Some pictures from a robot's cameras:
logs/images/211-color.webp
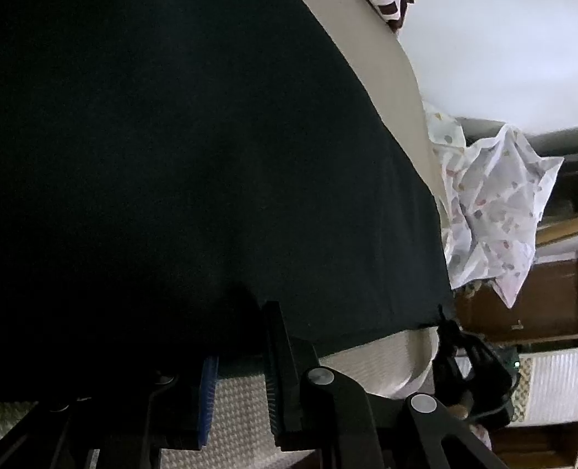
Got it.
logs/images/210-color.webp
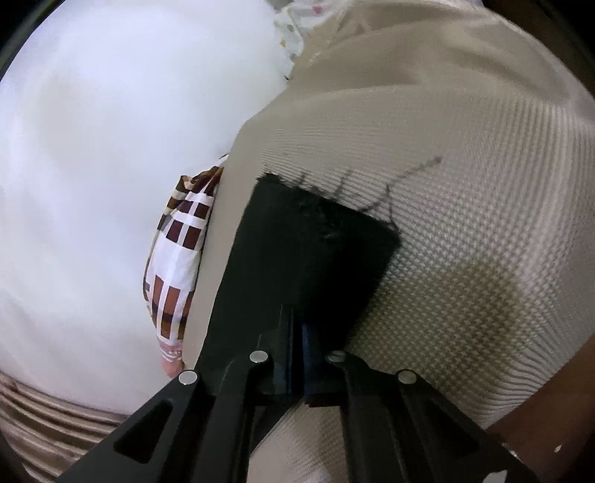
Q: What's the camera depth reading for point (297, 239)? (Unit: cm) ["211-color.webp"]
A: Along the camera's viewing axis, point (297, 239) is 16.9cm out.
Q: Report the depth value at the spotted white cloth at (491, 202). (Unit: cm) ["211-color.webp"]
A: Measured from the camera, the spotted white cloth at (491, 202) is 94.0cm away.
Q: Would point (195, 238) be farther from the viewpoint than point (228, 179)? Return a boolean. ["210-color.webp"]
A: True
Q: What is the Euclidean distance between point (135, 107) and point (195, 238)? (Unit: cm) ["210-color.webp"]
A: Taking depth into account, point (135, 107) and point (195, 238) are 43.3cm apart.
